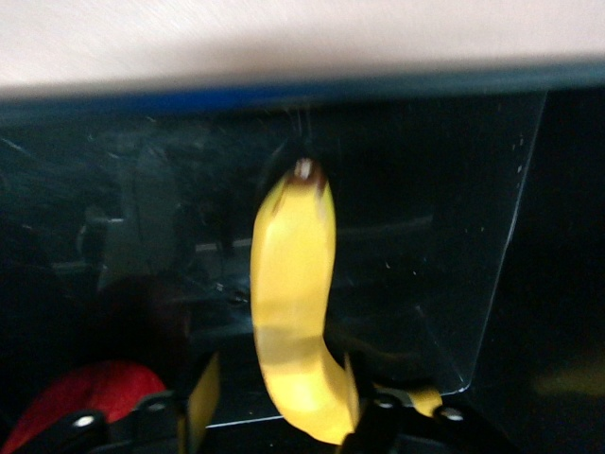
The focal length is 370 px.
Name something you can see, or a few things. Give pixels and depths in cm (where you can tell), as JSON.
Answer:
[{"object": "apple", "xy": [80, 402]}, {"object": "banana", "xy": [293, 304], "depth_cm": 16.9}]

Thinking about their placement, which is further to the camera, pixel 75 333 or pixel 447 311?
pixel 447 311

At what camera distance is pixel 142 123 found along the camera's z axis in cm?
14.8

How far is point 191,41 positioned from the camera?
0.14 metres

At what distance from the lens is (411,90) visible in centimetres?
15.4

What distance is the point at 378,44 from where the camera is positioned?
14.4cm

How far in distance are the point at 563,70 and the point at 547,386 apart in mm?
163

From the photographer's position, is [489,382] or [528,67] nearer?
[528,67]

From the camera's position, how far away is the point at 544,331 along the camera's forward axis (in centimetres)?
19.6

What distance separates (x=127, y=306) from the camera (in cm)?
19.2

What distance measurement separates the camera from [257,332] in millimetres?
177

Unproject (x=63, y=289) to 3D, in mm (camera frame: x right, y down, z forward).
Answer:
(-122, 30, 183)

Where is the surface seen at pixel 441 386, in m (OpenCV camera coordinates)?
(0.096, 0.109, 0.257)

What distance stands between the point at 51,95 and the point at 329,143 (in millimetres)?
111

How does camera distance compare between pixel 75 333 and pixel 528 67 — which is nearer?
pixel 528 67

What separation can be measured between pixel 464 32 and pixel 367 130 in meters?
0.05

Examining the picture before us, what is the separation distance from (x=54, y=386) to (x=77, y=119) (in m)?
0.13

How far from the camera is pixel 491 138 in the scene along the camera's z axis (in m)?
0.17
